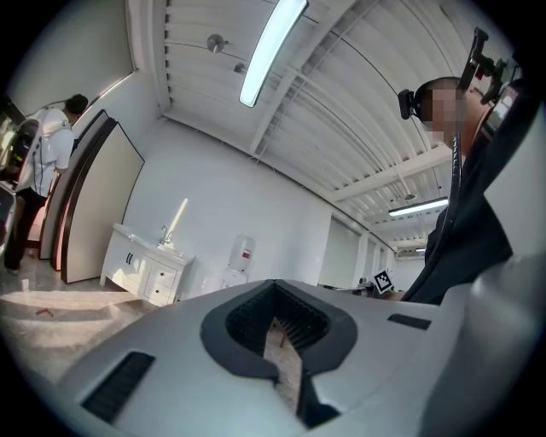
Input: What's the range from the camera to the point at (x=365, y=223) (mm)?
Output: 3247
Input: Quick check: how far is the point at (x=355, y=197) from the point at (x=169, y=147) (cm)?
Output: 387.9
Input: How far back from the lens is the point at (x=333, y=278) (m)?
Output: 2.760
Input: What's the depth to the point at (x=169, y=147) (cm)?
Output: 173.2
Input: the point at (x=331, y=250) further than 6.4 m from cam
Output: nope
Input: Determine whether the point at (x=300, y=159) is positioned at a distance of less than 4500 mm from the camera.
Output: yep
